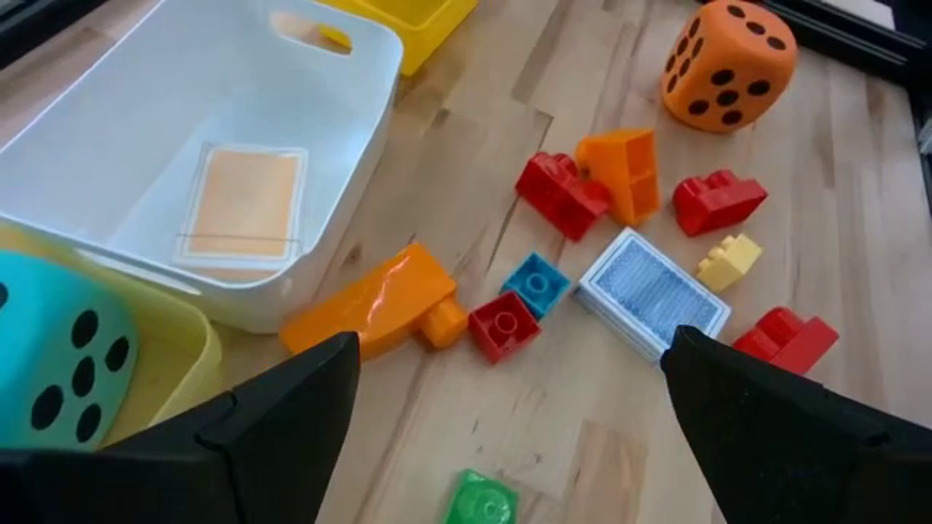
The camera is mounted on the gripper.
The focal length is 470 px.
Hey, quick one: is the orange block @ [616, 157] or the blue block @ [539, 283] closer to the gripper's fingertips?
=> blue block
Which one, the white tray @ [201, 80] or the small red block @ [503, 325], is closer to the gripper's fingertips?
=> small red block
